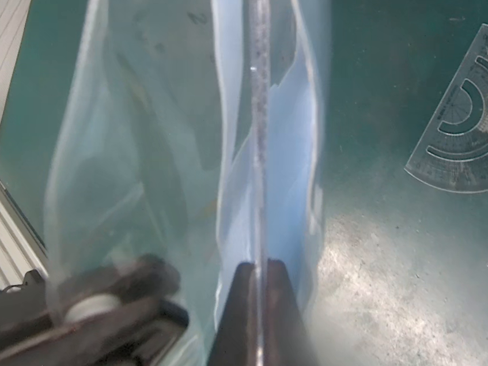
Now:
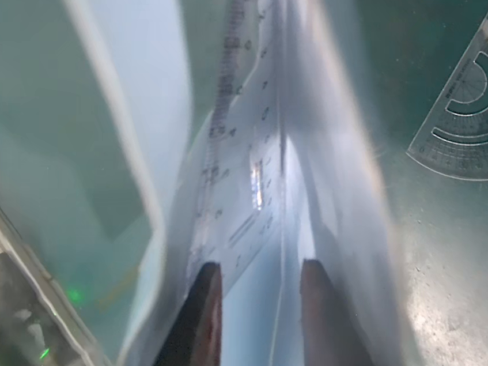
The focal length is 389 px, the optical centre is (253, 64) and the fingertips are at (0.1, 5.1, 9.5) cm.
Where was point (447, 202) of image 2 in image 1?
[442, 212]
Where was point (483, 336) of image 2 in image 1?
[477, 337]
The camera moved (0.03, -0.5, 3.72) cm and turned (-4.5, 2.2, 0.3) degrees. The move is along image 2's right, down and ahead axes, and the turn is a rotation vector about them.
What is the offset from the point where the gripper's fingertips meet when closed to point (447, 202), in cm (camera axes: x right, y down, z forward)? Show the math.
Same point in image 1: (442, 212)
Lens distortion: small
Without the rotation = (442, 212) rotated by (4.5, -2.2, -0.3) degrees = (420, 175)
Disparity in x = 420 - 447 = -27 px
Pixels from centre = 420 - 253 = 167 px
Depth = (focal length * move right - pixels from centre * move ahead) / disparity = (389 * 0.03 - 167 * 3.72) / (-27) = (11.67 - 621.24) / (-27) = -609.57 / (-27) = 22.6 cm
Right of the camera ~ 11.3 cm
Down from the camera ~ 7.5 cm
From the fingertips = (right, down, depth) - fingertips = (11.3, 7.5, 22.6) - (0.1, 5.1, 9.5) = (11.2, 2.4, 13.1) cm
Would the fingertips close on that exact spot? no
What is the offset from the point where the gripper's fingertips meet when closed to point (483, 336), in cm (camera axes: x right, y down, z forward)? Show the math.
Same point in image 1: (477, 337)
Lens distortion: small
Without the rotation = (477, 337) rotated by (4.5, -2.2, -0.3) degrees = (449, 288)
Disparity in y = 288 - 336 = -48 px
Pixels from centre = 288 - 64 = 224 px
Depth = (focal length * move down - pixels from centre * move ahead) / disparity = (389 * (-0.5) - 224 * 3.72) / (-48) = (-194.5 - 833.28) / (-48) = -1027.78 / (-48) = 21.4 cm
Right of the camera ~ 12.6 cm
Down from the camera ~ 14.0 cm
From the fingertips = (right, down, depth) - fingertips = (12.6, 14.0, 21.4) - (0.1, 5.1, 9.5) = (12.5, 8.9, 11.9) cm
Would the fingertips close on that exact spot? no
